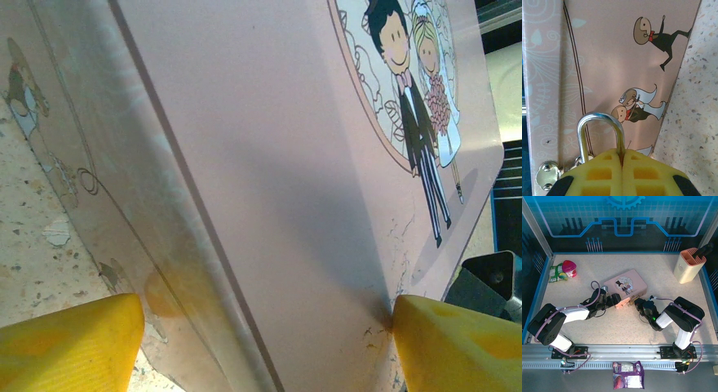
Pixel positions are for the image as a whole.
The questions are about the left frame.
(1) tell me up or down in the wrist image to point at the cartoon couple near (416, 107)
A. down B. up
Solution: B
(2) Compared with the jaws, is the cartoon couple near (416, 107) on the left or the right?
A. right B. left
Solution: A
(3) What distance separates the cartoon couple near (416, 107) from the camera?
A. 11.6 cm B. 20.9 cm C. 37.7 cm
Solution: A
